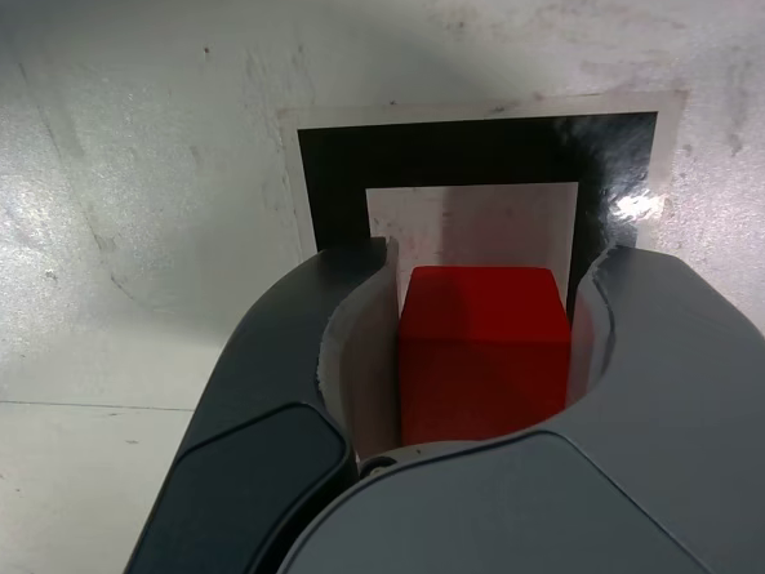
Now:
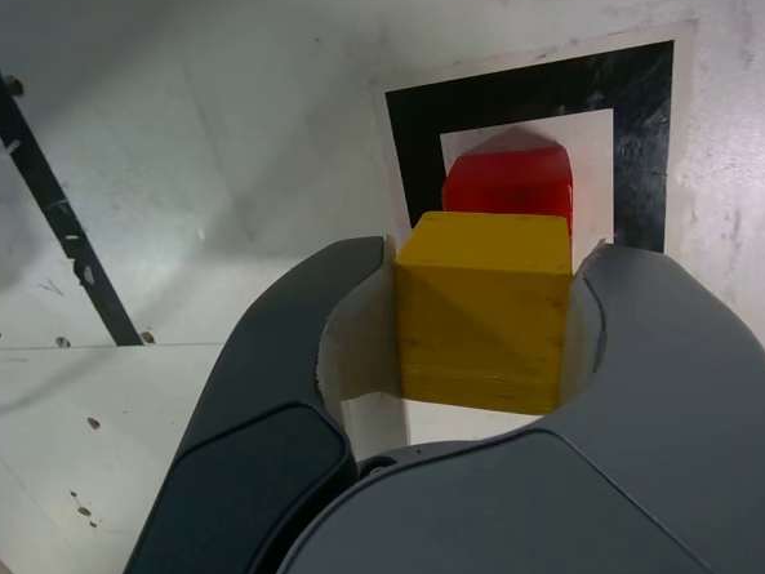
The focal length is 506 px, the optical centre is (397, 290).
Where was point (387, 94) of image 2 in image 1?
[301, 132]
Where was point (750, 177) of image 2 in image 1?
[721, 275]
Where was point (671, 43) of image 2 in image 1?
[654, 114]
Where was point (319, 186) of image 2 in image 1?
[208, 234]
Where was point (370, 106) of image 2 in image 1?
[278, 142]
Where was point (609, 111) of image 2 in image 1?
[574, 184]
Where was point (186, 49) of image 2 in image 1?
[20, 36]
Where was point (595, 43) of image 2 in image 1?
[565, 102]
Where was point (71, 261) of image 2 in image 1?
out of view
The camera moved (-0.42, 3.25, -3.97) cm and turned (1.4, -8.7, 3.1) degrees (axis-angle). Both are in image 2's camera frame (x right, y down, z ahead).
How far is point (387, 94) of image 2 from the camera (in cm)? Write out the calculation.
Match in image 1: (301, 132)
Lens distortion: small
Corrected for the turn = (301, 132) rotated by (-1.4, 8.7, -3.1) degrees = (372, 151)
Parallax in y = 151 - 94 = 57 px
Pixels from centre = 151 - 290 = -139 px
Depth = (focal length * move down - pixels from centre * move ahead) / parallax = (506 * 3.25 - (-139) * (-3.97)) / 57 = (1644.5 - 551.83) / 57 = 1092.67 / 57 = 19.2 cm
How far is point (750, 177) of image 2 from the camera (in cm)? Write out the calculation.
Match in image 1: (721, 275)
Lens distortion: small
Corrected for the turn = (721, 275) rotated by (-1.4, 8.7, -3.1) degrees = (840, 264)
Parallax in x = 840 - 750 = 90 px
Pixels from centre = 840 - 397 = 443 px
Depth = (focal length * move right - pixels from centre * move ahead) / parallax = (506 * (-0.42) - 443 * (-3.97)) / 90 = (-212.52 - (-1758.71)) / 90 = 1546.19 / 90 = 17.2 cm
